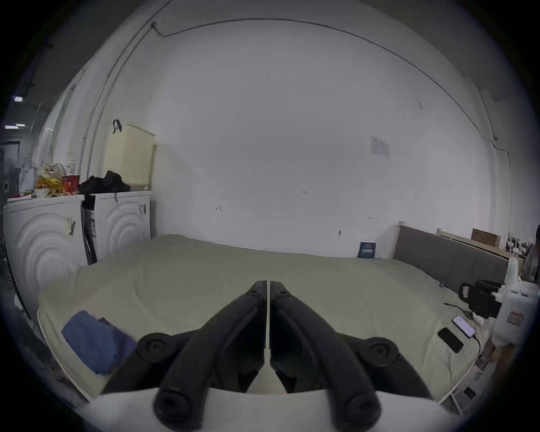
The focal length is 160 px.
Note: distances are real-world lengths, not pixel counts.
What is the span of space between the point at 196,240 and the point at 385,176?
168.0 cm

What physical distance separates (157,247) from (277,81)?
159.2 centimetres

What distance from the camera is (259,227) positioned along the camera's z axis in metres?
1.209

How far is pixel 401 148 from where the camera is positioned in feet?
3.582

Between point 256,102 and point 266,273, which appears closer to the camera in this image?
point 266,273

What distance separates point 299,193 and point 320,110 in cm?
72.7

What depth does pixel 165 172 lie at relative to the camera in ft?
3.833

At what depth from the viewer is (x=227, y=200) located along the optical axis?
1.188m

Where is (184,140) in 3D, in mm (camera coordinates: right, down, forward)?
(-735, -653, 1131)

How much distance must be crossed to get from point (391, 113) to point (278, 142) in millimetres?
1213

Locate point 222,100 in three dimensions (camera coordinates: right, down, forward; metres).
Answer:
(-0.410, -0.988, 1.081)

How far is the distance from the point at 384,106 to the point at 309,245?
1.538 metres

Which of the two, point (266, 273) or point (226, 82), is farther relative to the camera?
point (226, 82)

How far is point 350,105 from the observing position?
105.8 centimetres

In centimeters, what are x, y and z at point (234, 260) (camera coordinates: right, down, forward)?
(-21.7, 25.9, 91.8)

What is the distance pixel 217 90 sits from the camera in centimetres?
106.5

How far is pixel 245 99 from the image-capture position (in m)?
1.078

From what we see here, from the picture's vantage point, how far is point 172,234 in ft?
3.829

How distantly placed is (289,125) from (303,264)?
1.019 meters

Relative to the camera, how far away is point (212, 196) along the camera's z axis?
3.894ft
